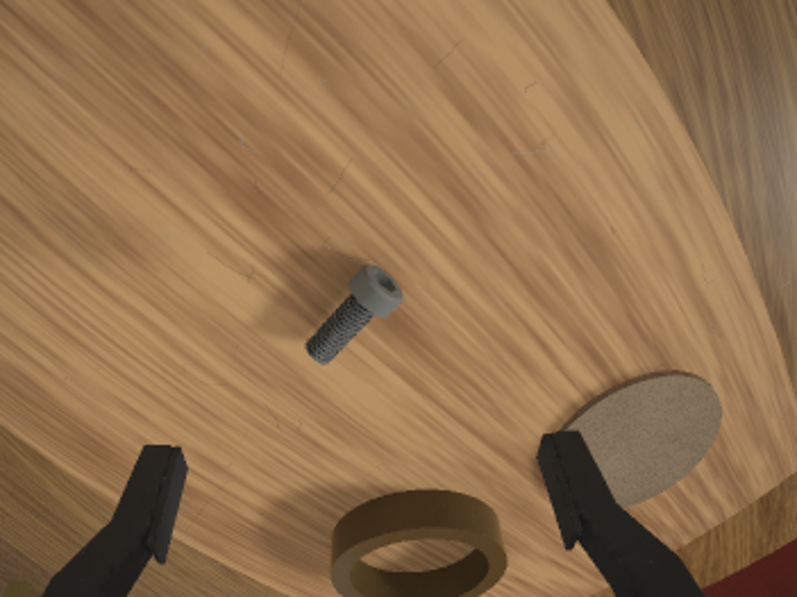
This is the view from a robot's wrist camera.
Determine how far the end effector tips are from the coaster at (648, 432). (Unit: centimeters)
approx. 18 centimeters
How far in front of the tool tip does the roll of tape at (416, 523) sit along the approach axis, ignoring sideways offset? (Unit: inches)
approx. 2 inches
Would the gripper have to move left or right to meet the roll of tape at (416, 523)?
right
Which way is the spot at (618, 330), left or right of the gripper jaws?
right
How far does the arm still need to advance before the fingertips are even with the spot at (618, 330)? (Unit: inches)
approx. 3 inches
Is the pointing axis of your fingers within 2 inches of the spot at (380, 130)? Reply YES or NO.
NO
